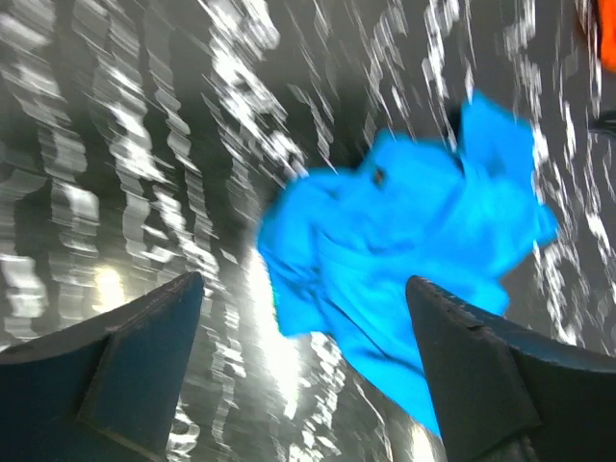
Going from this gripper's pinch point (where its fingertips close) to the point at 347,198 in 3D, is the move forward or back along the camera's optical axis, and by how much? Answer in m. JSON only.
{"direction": "forward", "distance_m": 0.188}

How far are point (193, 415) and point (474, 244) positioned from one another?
31.5 centimetres

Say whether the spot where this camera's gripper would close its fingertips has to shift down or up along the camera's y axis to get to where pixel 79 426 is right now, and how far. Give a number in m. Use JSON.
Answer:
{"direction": "down", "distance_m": 0.017}

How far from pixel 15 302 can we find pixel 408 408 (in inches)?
15.15

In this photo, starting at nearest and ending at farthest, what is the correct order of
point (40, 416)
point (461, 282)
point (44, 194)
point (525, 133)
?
point (40, 416), point (44, 194), point (461, 282), point (525, 133)

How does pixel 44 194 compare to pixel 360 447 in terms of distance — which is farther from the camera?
pixel 360 447

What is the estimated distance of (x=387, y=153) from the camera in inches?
14.10

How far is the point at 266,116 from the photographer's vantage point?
14.12 inches

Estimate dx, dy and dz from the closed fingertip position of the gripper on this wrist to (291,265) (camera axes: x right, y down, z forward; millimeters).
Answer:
(-15, 9, 198)

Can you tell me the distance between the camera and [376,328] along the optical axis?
0.359 m

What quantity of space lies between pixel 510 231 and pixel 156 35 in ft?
1.244

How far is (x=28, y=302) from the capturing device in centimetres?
31.0

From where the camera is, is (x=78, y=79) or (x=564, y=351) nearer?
(x=564, y=351)

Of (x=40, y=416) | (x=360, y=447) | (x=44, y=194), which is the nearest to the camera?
(x=40, y=416)

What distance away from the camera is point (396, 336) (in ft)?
1.193

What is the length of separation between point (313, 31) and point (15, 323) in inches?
14.75

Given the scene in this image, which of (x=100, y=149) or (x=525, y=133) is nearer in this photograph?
(x=100, y=149)

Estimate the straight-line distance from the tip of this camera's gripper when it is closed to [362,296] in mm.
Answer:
210

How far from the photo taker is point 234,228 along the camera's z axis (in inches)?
13.97

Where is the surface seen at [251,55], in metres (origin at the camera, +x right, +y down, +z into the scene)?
(-0.054, -0.169, 0.352)

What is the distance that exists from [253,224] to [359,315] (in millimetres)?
132

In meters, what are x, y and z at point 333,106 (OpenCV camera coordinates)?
(0.024, -0.129, 0.377)

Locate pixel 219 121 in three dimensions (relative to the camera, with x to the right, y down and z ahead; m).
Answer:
(-0.083, -0.105, 0.347)

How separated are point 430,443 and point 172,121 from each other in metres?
0.441

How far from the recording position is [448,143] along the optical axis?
41.6cm

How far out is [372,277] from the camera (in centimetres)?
35.0

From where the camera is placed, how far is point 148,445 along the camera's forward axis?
0.100 metres
